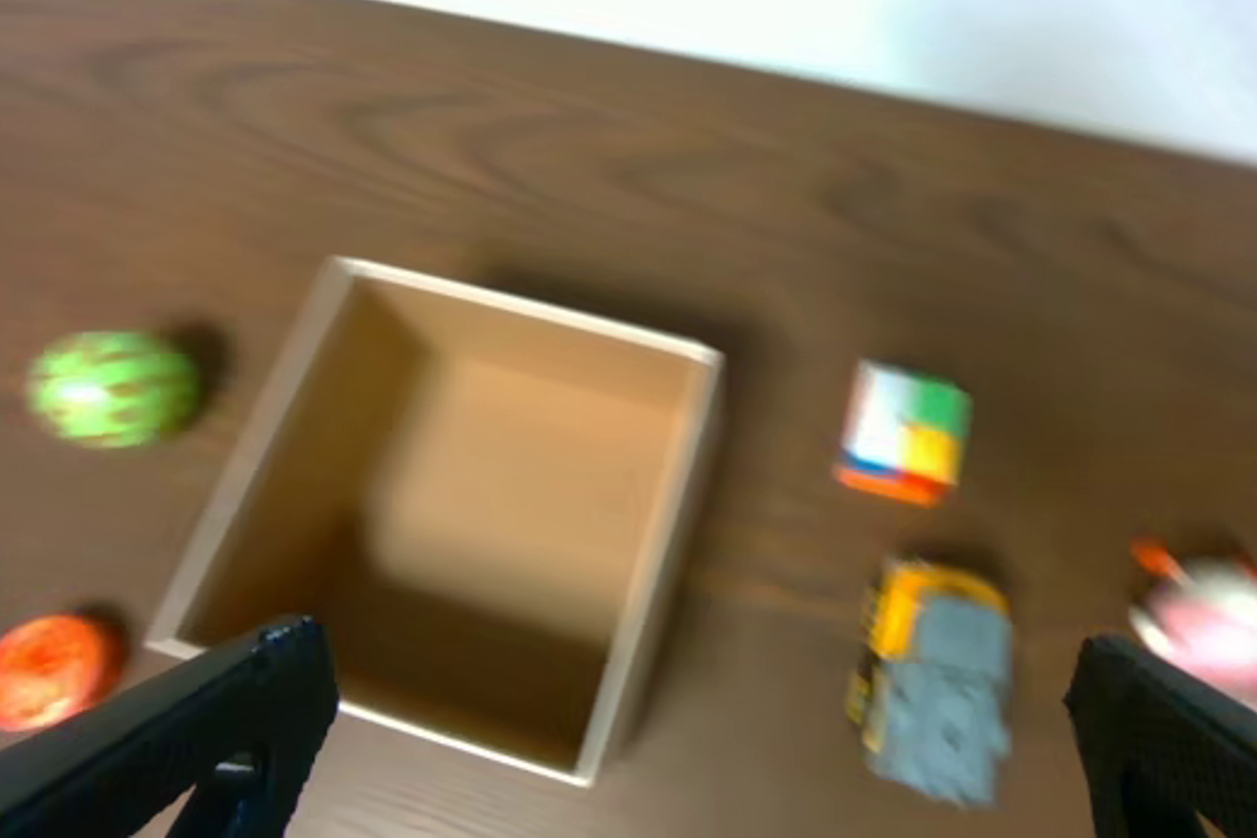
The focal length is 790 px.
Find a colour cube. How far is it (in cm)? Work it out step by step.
Pixel: (909, 412)
Opposite edges: (849, 422), (963, 448)
Size in the image = sqrt((963 - 849)**2 + (448 - 422)**2) = 117 px
Physical size ~ 5.6 cm
Depth = focal length * physical size / size in the image = 790 * 5.6 / 117 = 37.8 cm
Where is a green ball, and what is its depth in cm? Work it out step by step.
Pixel: (112, 381)
Opposite edges: (113, 333), (113, 446)
Size in the image = 446 - 333 = 113 px
Physical size ~ 6.1 cm
Depth = focal length * physical size / size in the image = 790 * 6.1 / 113 = 42.6 cm
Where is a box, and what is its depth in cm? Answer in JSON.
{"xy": [446, 509], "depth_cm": 43.2}
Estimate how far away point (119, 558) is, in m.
0.430
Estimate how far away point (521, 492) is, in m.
0.434
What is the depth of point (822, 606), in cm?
40.8
